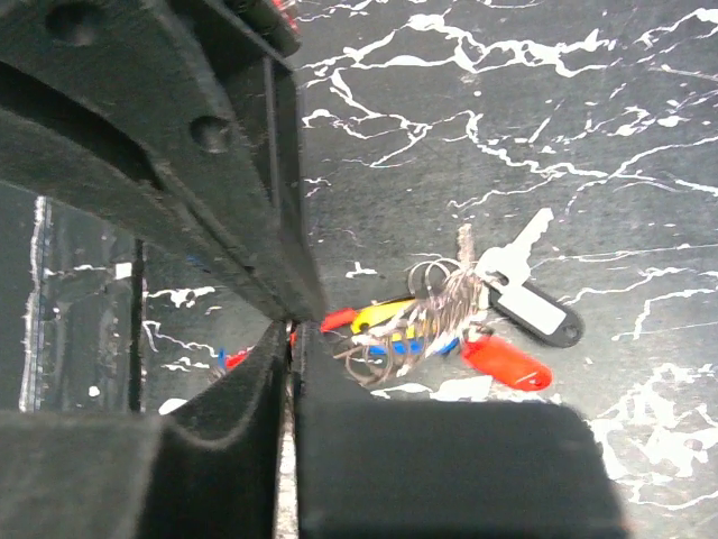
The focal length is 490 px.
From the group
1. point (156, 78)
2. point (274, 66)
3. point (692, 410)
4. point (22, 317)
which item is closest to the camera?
point (156, 78)

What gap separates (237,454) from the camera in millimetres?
44

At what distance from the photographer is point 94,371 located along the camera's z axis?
0.913 ft

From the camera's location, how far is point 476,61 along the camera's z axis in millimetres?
294

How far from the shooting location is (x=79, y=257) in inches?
11.59

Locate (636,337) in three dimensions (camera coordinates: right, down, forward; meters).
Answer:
(0.138, 0.034, 0.254)

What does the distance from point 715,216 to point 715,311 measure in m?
0.049

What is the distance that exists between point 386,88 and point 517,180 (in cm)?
9.5

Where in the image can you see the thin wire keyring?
[426, 275]

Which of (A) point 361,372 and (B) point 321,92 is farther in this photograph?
(B) point 321,92

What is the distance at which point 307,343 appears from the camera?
0.118m

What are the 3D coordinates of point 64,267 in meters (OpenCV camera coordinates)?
(-0.188, -0.001, 0.293)

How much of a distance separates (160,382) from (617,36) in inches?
12.89

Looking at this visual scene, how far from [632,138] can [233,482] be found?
0.292 metres

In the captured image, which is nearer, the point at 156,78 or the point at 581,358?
the point at 156,78

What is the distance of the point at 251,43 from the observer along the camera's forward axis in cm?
11.4

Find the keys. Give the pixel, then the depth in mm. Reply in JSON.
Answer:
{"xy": [452, 327], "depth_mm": 263}

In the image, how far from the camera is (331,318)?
10.60 inches

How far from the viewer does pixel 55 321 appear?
286mm
